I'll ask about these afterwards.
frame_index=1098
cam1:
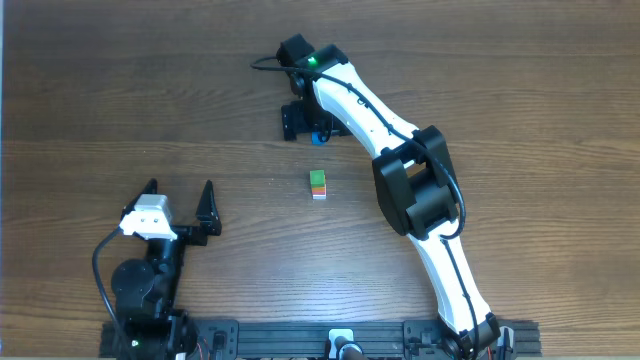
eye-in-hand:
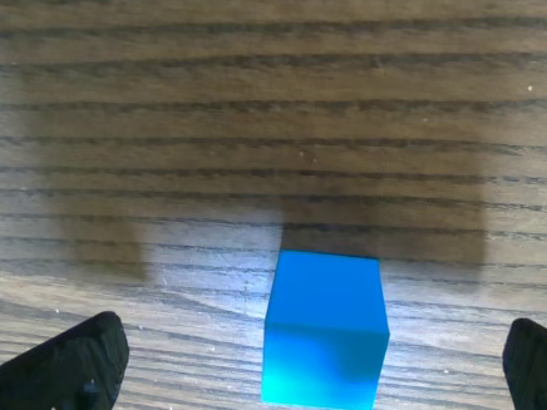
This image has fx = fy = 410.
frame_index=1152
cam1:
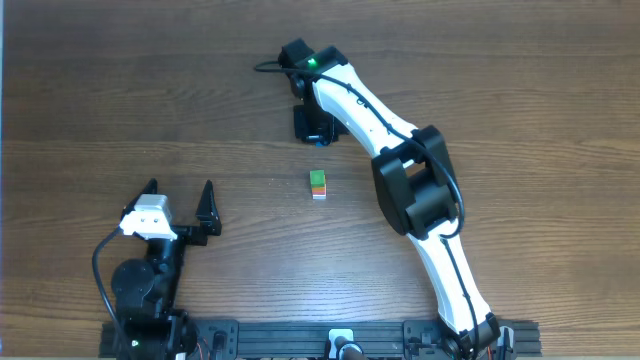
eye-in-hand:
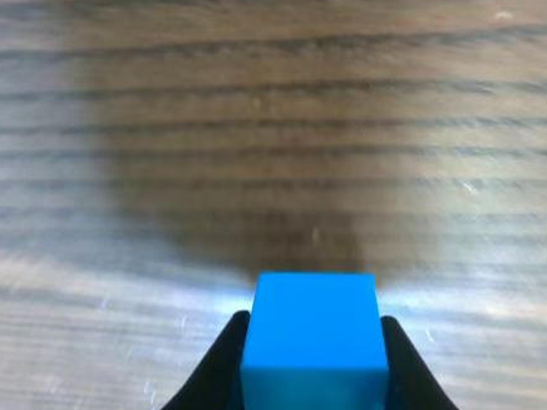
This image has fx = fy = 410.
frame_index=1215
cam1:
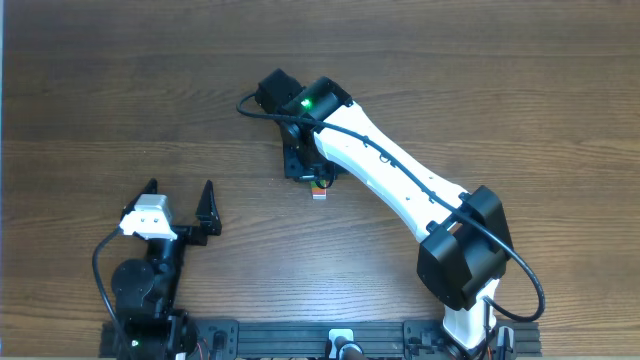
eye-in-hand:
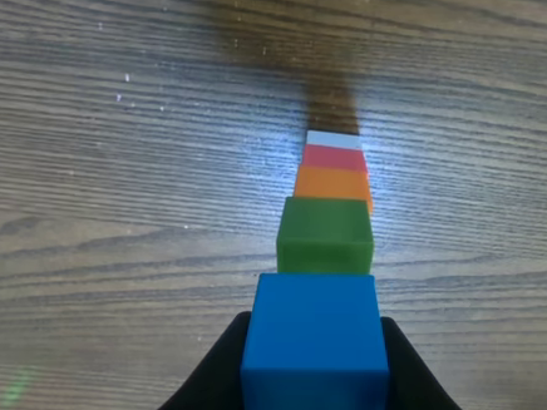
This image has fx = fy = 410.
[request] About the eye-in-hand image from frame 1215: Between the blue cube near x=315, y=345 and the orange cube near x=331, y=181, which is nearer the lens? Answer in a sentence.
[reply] The blue cube is closer to the camera.
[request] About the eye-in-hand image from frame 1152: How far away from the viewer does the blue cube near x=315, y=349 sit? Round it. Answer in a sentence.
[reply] The camera is 0.07 m from the blue cube near x=315, y=349.
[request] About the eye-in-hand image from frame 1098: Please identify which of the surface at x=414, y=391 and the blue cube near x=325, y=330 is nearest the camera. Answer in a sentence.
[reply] It's the blue cube near x=325, y=330.
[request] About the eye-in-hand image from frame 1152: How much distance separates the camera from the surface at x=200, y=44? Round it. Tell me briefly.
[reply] 0.08 m.
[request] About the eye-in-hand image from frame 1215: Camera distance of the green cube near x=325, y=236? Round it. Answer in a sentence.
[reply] It's 0.11 m away.
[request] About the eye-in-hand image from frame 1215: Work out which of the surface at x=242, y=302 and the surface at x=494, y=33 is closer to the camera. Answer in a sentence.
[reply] The surface at x=494, y=33 is nearer the lens.
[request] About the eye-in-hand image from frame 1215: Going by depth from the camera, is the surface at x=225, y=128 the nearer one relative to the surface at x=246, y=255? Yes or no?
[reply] yes
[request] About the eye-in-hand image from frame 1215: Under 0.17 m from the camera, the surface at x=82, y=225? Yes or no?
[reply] no
